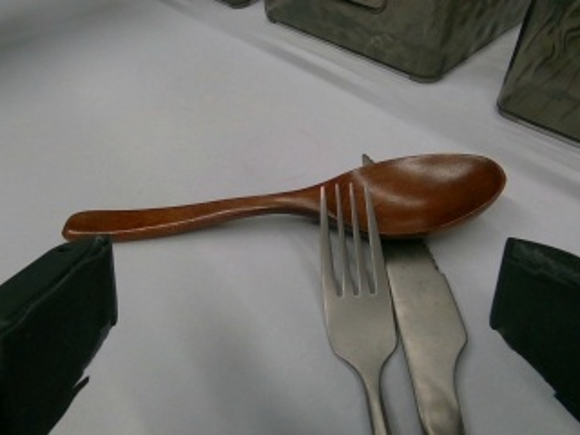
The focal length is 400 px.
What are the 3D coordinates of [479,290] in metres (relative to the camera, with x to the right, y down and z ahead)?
(0.066, 0.026, 0.142)

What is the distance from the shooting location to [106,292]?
0.258 feet

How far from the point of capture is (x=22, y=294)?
0.198 feet

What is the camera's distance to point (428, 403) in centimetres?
12.0

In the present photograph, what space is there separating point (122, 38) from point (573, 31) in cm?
29.7

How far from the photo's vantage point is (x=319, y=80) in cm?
23.8

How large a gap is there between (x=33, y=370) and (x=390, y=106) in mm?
200

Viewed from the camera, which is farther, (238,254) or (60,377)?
(238,254)

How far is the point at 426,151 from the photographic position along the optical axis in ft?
0.623

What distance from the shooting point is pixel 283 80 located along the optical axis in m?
0.242

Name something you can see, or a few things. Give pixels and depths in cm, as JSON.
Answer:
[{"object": "spoon", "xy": [386, 193], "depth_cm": 15.3}, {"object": "fork", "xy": [350, 292], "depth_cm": 14.5}]

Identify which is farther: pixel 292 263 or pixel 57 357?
pixel 292 263

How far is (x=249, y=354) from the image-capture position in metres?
0.135

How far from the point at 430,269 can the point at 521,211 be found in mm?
47

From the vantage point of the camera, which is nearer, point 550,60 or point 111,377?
point 111,377

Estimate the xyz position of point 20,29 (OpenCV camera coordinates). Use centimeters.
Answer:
(-25.2, -17.6, 34.9)

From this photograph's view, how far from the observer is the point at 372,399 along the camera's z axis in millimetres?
121

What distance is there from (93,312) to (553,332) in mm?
85
